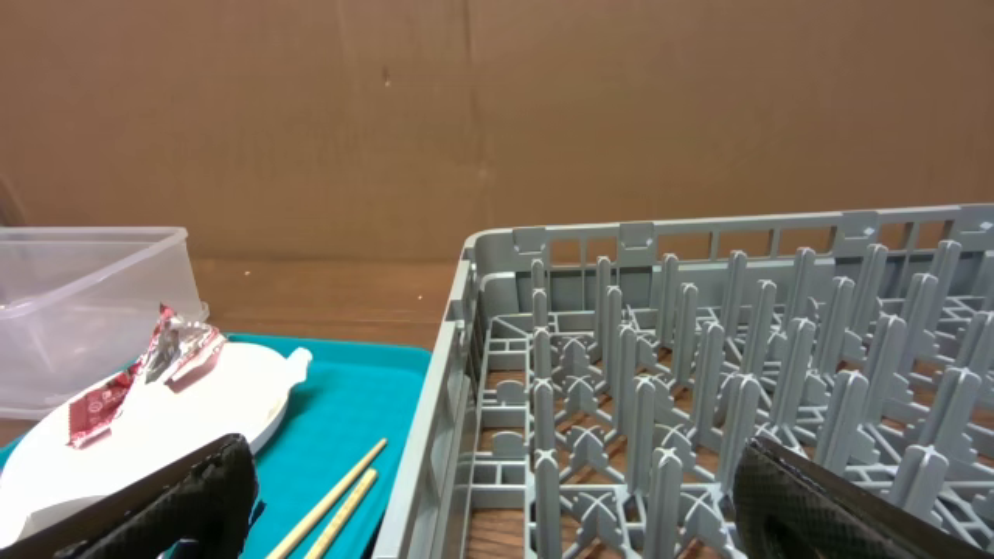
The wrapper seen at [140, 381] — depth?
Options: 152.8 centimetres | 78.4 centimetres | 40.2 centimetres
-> 40.2 centimetres
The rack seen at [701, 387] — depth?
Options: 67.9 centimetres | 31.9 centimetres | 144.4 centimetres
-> 31.9 centimetres
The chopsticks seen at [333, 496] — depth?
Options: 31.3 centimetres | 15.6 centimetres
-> 31.3 centimetres
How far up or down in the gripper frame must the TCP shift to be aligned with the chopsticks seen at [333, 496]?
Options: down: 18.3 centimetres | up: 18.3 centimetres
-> down: 18.3 centimetres
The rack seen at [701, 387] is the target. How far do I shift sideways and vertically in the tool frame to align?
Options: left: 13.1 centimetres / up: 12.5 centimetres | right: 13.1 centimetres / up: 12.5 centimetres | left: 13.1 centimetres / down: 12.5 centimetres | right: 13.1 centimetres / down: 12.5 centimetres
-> right: 13.1 centimetres / down: 12.5 centimetres
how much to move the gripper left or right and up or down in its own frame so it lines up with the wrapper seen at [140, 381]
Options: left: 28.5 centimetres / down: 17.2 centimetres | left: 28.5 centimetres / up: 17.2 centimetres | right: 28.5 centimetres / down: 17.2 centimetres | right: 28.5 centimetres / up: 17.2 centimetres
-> left: 28.5 centimetres / down: 17.2 centimetres
